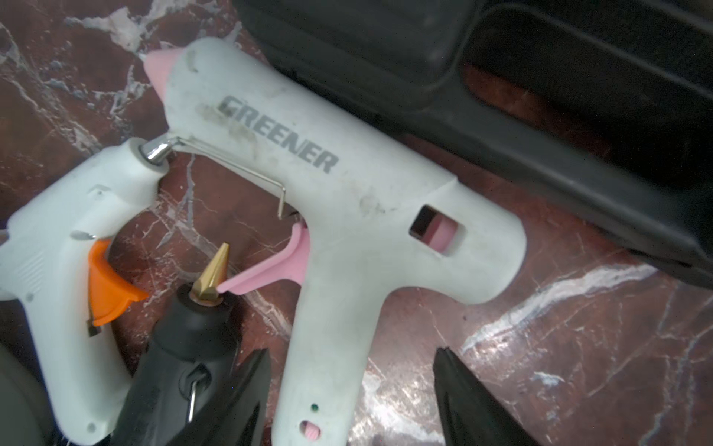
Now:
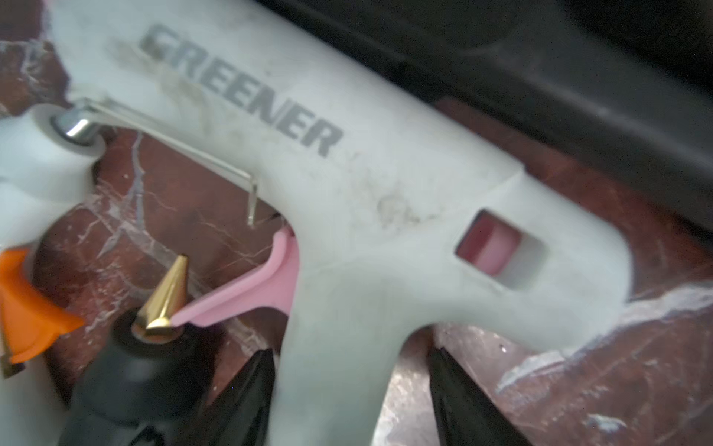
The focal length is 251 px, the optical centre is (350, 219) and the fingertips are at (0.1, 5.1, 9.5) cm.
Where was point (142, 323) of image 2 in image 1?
[196, 291]
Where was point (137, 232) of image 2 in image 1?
[187, 229]
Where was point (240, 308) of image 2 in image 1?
[267, 280]
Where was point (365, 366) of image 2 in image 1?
[354, 316]
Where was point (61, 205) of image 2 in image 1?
[138, 208]
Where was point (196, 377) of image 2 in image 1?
[232, 332]
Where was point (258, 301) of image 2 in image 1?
[280, 275]
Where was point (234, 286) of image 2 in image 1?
[264, 263]
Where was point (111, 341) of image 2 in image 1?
[176, 301]
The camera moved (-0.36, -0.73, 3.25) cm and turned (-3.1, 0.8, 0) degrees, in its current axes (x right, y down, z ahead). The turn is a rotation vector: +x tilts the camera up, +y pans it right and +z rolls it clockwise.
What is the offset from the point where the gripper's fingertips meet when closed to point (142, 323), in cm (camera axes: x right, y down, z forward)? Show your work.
In image 1: (196, 291)
Lens distortion: small
Without the rotation = (196, 291) rotated by (3.1, -0.8, 0) degrees = (193, 277)
Disparity in x = 193 − 142 = 51 px
Pixels from centre = 193 − 350 = -157 px
Depth = (focal length × move right − pixels from centre × move ahead) ÷ disparity = (251 × (-0.36) − (-157) × 3.25) ÷ 51 = (-90.36 − (-510.25)) ÷ 51 = 419.89 ÷ 51 = 8.2 cm
Right of the camera ≈ -6.8 cm
Down from the camera ≈ 3.2 cm
From the fingertips = (right, down, depth) − fingertips = (-6.8, 3.2, 8.2) − (0.1, 5.1, 9.5) = (-6.9, -1.9, -1.3) cm
Between the fingers? no
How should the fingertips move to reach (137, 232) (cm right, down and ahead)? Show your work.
In image 1: (187, 229)
Lens distortion: small
Without the rotation = (187, 229) rotated by (3.1, -0.8, 0) degrees = (182, 215)
Disparity in x = 182 − 137 = 45 px
Pixels from centre = 182 − 350 = -168 px
Depth = (focal length × move right − pixels from centre × move ahead) ÷ disparity = (251 × (-0.36) − (-168) × 3.25) ÷ 45 = (-90.36 − (-546)) ÷ 45 = 455.64 ÷ 45 = 10.1 cm
Right of the camera = (x − centre x) × depth ÷ focal length = (137 − 350) × 10.1 ÷ 251 = -8.6 cm
Down from the camera = (y − centre y) × depth ÷ focal length = (232 − 219) × 10.1 ÷ 251 = 0.5 cm
From the fingertips = (right, down, depth) − fingertips = (-8.6, 0.5, 10.1) − (0.1, 5.1, 9.5) = (-8.7, -4.6, 0.6) cm
Between the fingers? no
